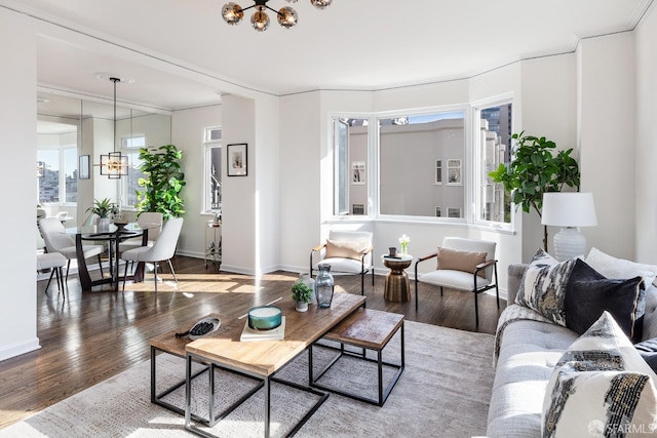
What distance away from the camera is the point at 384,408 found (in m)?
2.28

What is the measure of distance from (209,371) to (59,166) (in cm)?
527

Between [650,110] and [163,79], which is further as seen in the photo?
[163,79]

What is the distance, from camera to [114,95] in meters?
5.95

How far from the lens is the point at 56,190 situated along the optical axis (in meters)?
5.78

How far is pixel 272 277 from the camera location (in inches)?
224

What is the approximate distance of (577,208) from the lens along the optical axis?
126 inches

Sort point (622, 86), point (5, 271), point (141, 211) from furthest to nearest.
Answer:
point (141, 211)
point (622, 86)
point (5, 271)

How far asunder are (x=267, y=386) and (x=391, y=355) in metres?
1.42

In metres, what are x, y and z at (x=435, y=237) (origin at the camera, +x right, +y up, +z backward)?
(1.54, -0.26, -5.48)

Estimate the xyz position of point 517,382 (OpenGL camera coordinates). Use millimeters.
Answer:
(831, -716, -1679)

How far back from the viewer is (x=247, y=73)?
16.6 feet

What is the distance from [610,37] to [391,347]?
3.57 meters

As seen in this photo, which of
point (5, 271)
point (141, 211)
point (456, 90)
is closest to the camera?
point (5, 271)

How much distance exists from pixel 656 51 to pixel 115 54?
479 cm

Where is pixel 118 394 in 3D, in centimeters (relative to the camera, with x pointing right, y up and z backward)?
(-132, -111, -241)

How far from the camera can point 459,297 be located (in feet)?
15.3

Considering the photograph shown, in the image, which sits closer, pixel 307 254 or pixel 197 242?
pixel 307 254

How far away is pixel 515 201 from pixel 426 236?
1696 millimetres

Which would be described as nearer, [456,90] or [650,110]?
[650,110]

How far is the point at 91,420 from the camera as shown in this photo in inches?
84.4

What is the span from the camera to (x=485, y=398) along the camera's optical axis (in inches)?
93.7

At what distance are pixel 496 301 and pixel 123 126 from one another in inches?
257
